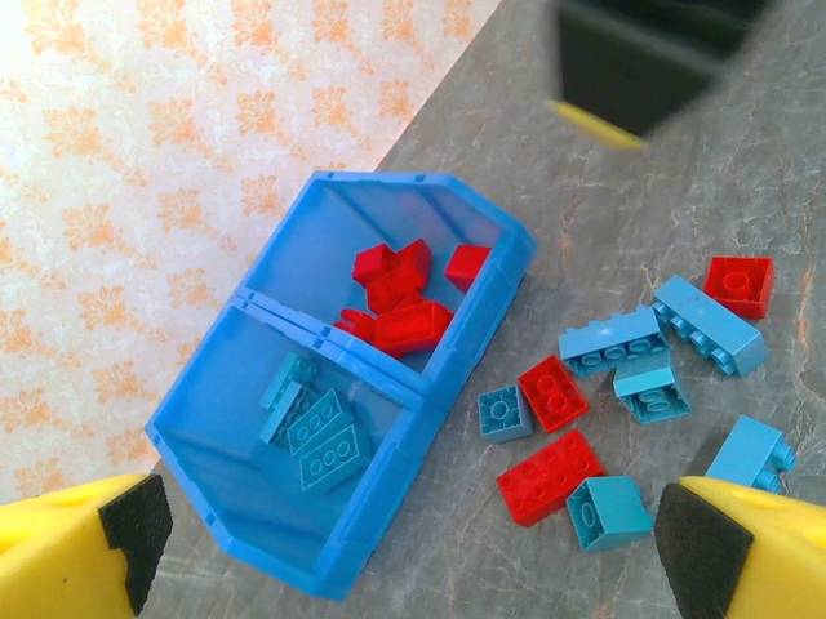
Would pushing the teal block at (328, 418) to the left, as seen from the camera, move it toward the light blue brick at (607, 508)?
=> No
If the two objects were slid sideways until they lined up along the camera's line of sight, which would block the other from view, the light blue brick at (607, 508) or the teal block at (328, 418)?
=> The light blue brick
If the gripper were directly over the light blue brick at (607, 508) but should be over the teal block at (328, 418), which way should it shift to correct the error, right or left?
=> Left
